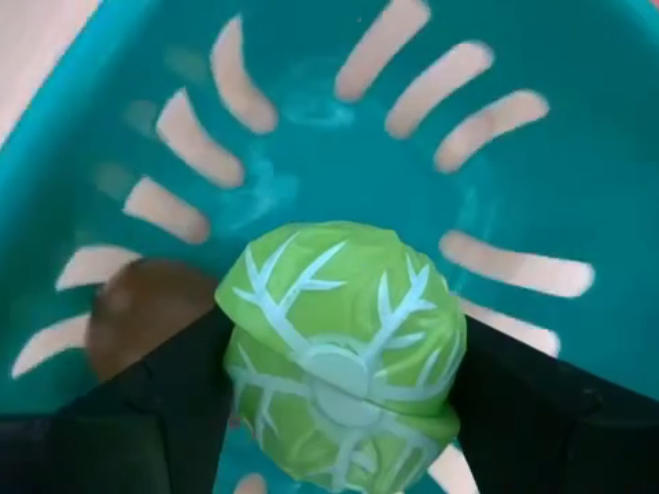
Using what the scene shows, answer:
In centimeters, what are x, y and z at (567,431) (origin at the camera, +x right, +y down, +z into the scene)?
(3.2, 2.5, 6.2)

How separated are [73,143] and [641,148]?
15.1 centimetres

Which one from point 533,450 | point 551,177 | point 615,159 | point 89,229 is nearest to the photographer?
point 533,450

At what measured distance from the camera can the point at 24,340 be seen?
0.112m

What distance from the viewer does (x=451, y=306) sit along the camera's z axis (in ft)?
0.277

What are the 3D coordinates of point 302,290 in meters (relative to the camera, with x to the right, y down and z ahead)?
(-0.005, 0.008, 0.078)

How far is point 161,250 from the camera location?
16.3cm

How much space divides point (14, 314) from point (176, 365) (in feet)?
0.194

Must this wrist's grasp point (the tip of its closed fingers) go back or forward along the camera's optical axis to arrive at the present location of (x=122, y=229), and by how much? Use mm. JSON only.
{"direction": "forward", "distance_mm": 28}

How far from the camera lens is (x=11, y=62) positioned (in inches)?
6.03

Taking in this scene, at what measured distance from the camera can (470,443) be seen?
0.293ft

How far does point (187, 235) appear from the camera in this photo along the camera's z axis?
0.554ft

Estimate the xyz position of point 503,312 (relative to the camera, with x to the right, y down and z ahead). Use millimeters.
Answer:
(67, 25, 176)

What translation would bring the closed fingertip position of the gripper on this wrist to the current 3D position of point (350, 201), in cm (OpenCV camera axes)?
(0.6, -3.9, 7.8)

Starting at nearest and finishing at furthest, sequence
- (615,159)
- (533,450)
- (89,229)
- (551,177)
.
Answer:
(533,450), (89,229), (615,159), (551,177)

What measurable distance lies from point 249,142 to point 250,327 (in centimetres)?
11.1

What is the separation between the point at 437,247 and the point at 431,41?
8.3cm

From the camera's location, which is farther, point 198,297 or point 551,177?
point 551,177

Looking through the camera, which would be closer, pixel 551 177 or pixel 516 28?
pixel 516 28

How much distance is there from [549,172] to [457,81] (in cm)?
4.7

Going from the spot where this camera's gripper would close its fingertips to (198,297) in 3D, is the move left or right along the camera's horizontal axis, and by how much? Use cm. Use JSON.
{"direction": "left", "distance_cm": 4.2}

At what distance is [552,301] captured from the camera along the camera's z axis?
6.33 inches

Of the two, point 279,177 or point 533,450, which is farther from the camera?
point 279,177

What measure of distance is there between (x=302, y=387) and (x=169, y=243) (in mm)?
107

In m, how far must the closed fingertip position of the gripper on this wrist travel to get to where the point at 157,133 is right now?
0.076

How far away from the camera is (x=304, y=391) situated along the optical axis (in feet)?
0.256

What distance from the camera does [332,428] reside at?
7.8 cm
